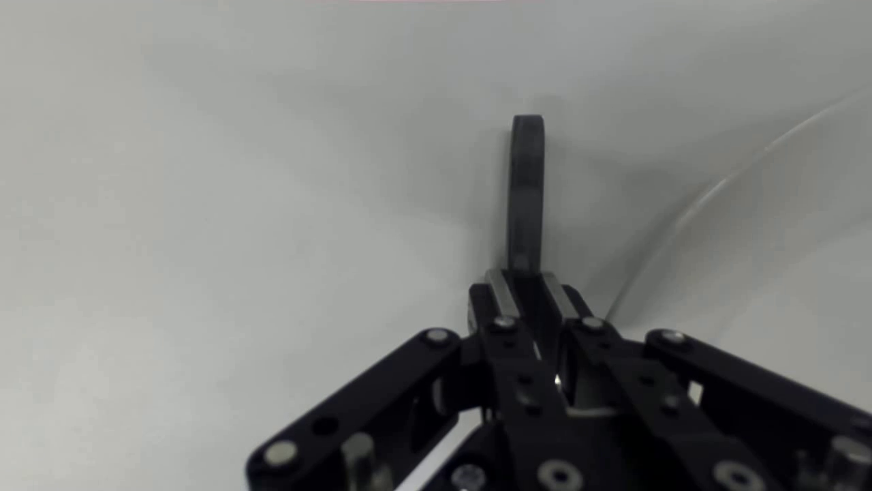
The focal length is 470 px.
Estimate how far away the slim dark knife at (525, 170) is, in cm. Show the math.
Actual span ≈ 5.3 cm
Edge pixels: (522, 271), (528, 115)
Span in the image = √((528 − 522)² + (271 − 115)²) = 156 px
Depth = focal length × actual span / span in the image = 470 × 5.3 / 156 = 16.0 cm
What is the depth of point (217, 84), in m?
0.16
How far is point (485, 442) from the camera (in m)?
0.08
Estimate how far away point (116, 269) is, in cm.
17.4
